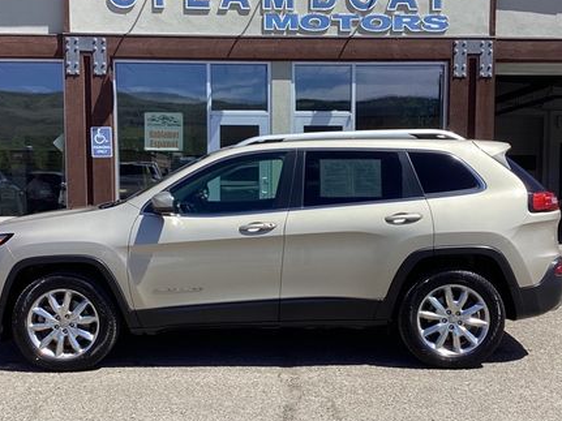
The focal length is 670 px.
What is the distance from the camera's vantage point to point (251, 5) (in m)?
11.0

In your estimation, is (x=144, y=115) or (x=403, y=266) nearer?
(x=403, y=266)

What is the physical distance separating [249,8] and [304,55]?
1164mm

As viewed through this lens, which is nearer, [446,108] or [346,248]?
[346,248]

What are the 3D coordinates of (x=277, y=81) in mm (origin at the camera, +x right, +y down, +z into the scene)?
(-66, -2143, 11172)

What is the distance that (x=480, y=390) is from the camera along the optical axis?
4.77 meters

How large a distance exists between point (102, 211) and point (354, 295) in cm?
208

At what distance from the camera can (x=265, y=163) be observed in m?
5.44

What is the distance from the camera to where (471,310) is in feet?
17.1

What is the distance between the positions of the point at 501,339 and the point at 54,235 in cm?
371

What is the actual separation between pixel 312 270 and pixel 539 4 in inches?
327

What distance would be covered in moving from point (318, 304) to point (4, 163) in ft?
26.3

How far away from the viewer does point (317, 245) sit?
5.14 m

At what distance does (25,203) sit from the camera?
37.4 feet

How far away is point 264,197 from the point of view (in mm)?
5295

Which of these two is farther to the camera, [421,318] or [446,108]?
[446,108]

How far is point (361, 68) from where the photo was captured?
1129 cm

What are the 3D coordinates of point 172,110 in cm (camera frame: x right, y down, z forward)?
(-180, -167, 1119)

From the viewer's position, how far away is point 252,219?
5.15 metres

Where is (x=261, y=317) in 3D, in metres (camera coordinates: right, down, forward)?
(-0.15, 0.83, 5.17)

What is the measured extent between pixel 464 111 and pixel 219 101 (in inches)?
162
